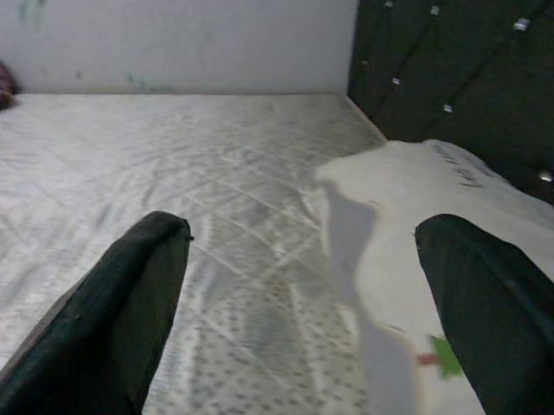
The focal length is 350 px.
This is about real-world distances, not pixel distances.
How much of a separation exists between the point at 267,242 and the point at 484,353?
1.938ft

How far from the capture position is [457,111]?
733mm

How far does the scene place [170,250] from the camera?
8.5cm

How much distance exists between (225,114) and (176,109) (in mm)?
182

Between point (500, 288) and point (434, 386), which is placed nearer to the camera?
point (500, 288)

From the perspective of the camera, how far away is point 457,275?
8.4cm

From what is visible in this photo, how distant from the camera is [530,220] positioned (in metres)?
0.427

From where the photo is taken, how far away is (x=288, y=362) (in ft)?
1.514

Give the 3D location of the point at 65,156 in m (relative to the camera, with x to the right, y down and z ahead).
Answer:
(-0.556, -0.127, 0.922)

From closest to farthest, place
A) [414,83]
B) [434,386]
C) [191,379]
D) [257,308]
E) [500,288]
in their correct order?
1. [500,288]
2. [434,386]
3. [191,379]
4. [257,308]
5. [414,83]

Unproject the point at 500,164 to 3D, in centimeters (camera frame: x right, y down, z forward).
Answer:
(39.7, -7.1, 62.4)

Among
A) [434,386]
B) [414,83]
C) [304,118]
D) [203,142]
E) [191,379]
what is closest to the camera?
[434,386]

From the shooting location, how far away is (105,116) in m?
1.163

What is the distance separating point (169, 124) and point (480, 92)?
0.856 metres

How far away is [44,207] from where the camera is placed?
72.8cm

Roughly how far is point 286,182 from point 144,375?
776 mm

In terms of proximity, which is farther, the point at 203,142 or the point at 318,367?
the point at 203,142

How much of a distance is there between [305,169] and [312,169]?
0.063 ft

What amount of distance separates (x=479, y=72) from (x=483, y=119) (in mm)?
92

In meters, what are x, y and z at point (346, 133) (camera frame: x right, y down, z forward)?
(0.215, -0.220, 1.095)

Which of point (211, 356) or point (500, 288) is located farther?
point (211, 356)

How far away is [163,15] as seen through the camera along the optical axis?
125.4cm

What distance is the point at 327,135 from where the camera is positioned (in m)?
1.080
